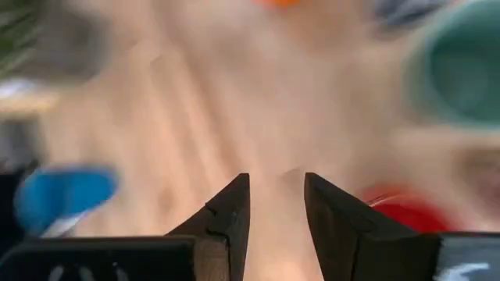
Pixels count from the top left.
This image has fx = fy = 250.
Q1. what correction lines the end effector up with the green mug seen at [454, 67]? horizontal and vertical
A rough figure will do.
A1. right: 19cm; up: 4cm

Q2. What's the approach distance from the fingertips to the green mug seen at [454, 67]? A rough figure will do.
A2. 16cm

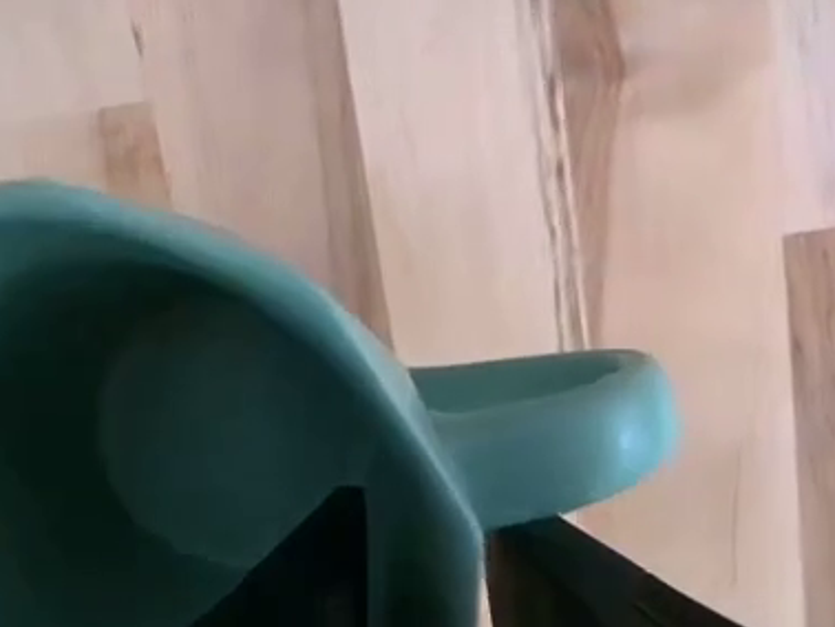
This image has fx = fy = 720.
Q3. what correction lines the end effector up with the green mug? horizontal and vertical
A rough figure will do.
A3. left: 7cm; up: 1cm

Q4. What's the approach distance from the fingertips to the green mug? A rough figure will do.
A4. 3cm

